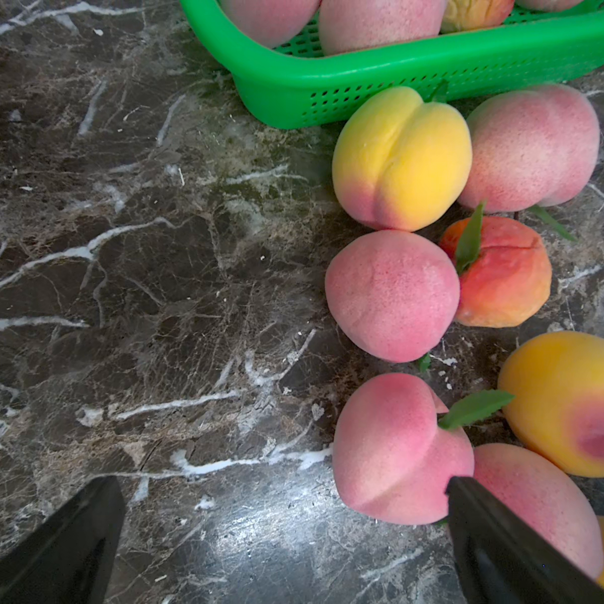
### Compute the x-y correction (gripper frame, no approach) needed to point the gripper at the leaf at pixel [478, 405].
right: 10.5 cm, down: 4.1 cm

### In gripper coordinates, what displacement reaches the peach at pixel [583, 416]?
right: 16.7 cm, down: 5.0 cm, forward: 7.8 cm

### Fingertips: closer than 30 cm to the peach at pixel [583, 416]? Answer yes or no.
yes

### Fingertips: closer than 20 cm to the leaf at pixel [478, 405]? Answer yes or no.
yes

